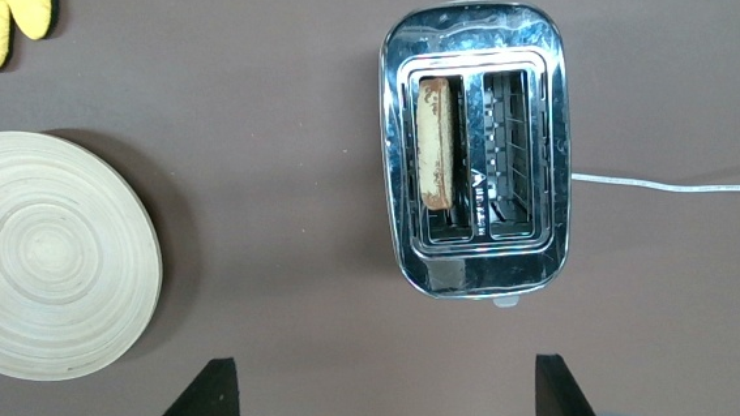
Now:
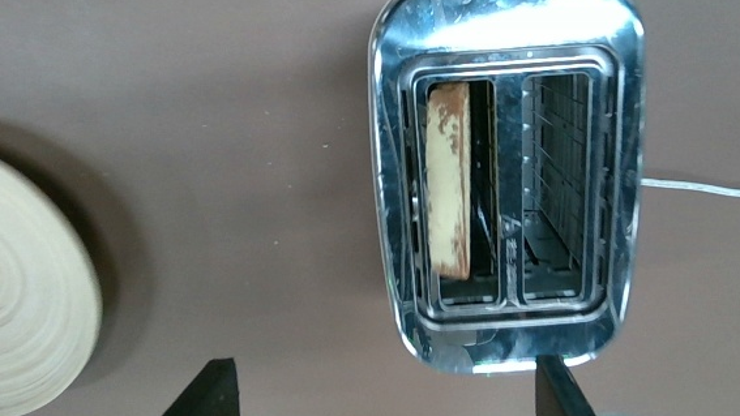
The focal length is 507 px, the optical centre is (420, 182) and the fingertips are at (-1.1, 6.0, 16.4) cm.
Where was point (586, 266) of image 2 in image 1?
[535, 211]
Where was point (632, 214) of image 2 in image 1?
[565, 169]
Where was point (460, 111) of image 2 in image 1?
[439, 89]
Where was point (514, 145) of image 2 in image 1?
[479, 119]
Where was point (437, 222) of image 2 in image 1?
[424, 161]
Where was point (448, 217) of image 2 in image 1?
[431, 157]
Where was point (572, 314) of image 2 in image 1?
[527, 249]
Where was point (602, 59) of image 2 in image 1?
[536, 60]
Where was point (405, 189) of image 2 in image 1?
[403, 151]
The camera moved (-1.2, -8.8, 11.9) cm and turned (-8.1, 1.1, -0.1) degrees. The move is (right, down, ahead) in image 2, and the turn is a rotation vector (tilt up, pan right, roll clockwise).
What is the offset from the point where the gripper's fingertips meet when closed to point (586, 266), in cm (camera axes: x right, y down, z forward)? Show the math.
Match in image 1: (535, 211)
Lens distortion: small
Corrected for the turn = (535, 211) rotated by (8.1, -1.1, 0.1) degrees = (525, 139)
Parallax in y = 139 - 266 = -127 px
Pixels from centre = 139 - 182 = -43 px
Depth = (focal length * move down - pixels from centre * move ahead) / parallax = (507 * (-8.8) - (-43) * 11.9) / (-127) = (-4461.6 - (-511.7)) / (-127) = -3949.9 / (-127) = 31.1 cm
Right of the camera = (x - centre x) * depth / focal length = (586 - 420) * 31.1 / 507 = 10.2 cm
Down from the camera = (y - centre y) * depth / focal length = (266 - 182) * 31.1 / 507 = 5.2 cm
Offset = (right, down, depth) - fingertips = (10.2, 5.2, 31.1) - (-1.1, 6.0, 16.4) = (11.3, -0.8, 14.7) cm
Is that point where the fingertips would close? no
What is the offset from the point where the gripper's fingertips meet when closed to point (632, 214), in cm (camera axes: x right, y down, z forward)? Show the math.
Match in image 1: (565, 169)
Lens distortion: small
Corrected for the turn = (565, 169) rotated by (8.1, -1.1, 0.1) degrees = (557, 97)
Parallax in y = 97 - 214 = -117 px
Pixels from centre = 97 - 182 = -85 px
Depth = (focal length * move down - pixels from centre * move ahead) / parallax = (507 * (-8.8) - (-85) * 11.9) / (-117) = (-4461.6 - (-1011.5)) / (-117) = -3450.1 / (-117) = 29.5 cm
Right of the camera = (x - centre x) * depth / focal length = (632 - 420) * 29.5 / 507 = 12.3 cm
Down from the camera = (y - centre y) * depth / focal length = (214 - 182) * 29.5 / 507 = 1.9 cm
Offset = (right, down, depth) - fingertips = (12.3, 1.9, 29.5) - (-1.1, 6.0, 16.4) = (13.4, -4.1, 13.1) cm
Is that point where the fingertips would close? no
